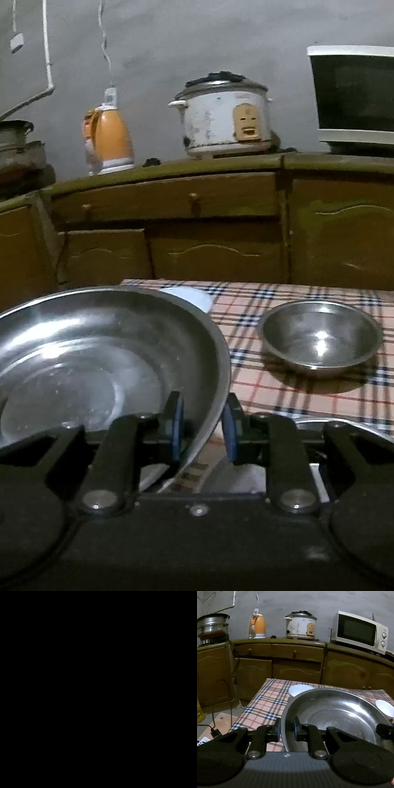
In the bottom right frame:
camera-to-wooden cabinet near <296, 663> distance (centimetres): 83.1
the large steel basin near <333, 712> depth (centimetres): 22.2
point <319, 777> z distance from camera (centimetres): 4.0
